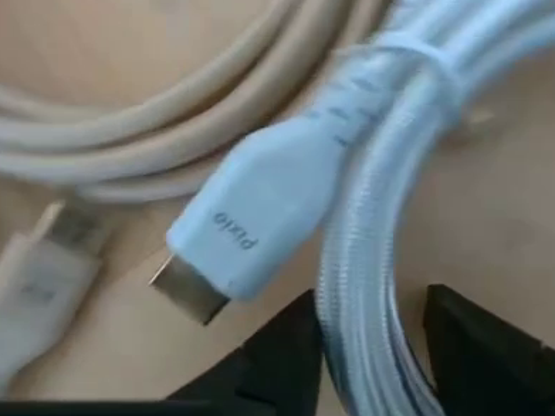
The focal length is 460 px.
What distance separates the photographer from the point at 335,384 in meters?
0.09

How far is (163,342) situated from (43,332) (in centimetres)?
3.0

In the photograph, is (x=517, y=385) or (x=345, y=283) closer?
(x=517, y=385)

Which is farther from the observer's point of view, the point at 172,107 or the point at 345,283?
the point at 172,107

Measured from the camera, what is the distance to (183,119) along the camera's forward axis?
0.372 feet

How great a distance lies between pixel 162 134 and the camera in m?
0.11

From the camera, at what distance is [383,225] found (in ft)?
0.29

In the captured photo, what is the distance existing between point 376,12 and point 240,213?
58 mm

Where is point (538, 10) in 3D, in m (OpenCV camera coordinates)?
(0.052, -0.039, 0.086)

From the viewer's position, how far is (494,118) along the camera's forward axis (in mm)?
107

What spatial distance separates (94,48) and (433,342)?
11.8 cm

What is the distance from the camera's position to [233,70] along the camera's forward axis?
0.361 feet

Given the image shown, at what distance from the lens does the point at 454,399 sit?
0.266ft

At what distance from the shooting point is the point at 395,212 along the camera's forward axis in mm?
88

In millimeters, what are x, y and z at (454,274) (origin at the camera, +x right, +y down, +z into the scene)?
(45, 17, 111)

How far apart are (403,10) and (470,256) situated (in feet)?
0.20

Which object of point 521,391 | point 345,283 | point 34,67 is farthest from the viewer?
point 34,67

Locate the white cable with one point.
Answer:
[368, 182]
